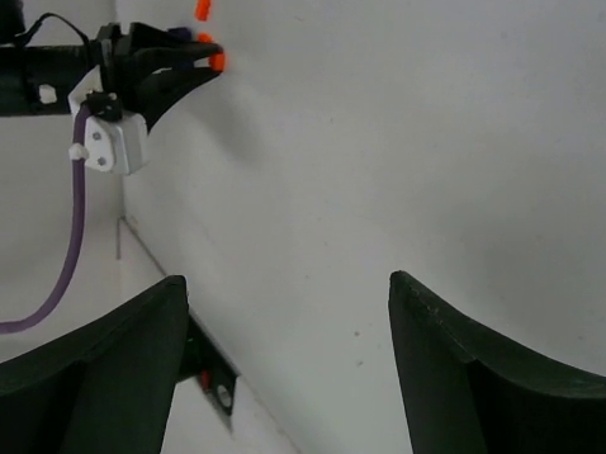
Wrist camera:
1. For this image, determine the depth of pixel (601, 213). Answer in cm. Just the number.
23.5
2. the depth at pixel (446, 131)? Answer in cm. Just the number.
29.4
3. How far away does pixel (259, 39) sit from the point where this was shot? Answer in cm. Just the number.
42.1
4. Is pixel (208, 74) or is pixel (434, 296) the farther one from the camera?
pixel (208, 74)
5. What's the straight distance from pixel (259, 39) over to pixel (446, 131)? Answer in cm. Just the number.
20.3
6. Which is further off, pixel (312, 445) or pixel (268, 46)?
pixel (312, 445)
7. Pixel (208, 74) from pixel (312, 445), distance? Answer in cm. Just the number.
38.7
